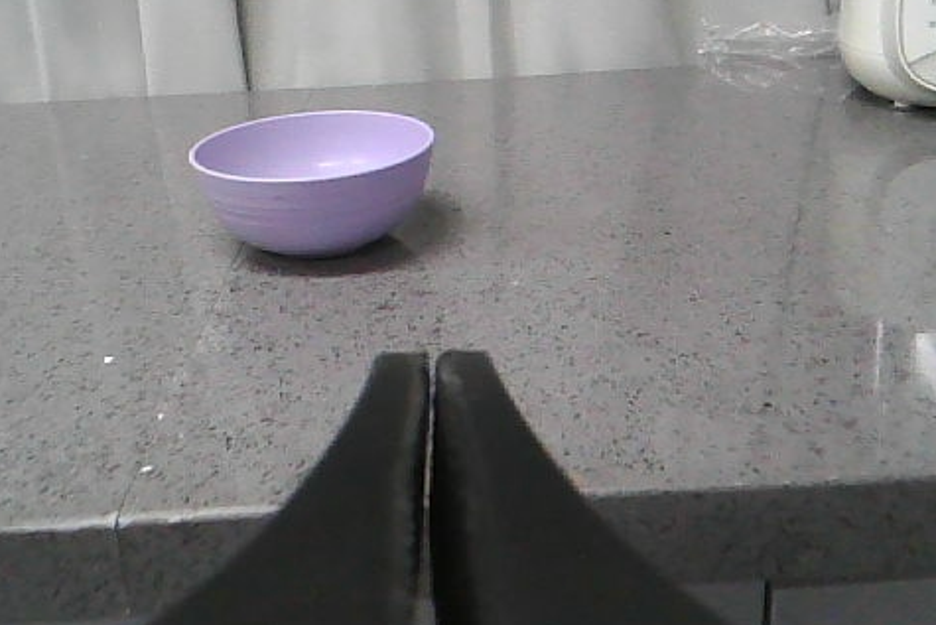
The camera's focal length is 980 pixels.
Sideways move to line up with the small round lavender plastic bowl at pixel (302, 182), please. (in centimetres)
left 6.0

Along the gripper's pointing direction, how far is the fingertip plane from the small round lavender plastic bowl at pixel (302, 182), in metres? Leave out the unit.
0.338

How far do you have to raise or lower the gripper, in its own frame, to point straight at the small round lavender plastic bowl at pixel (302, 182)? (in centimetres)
down 10.0

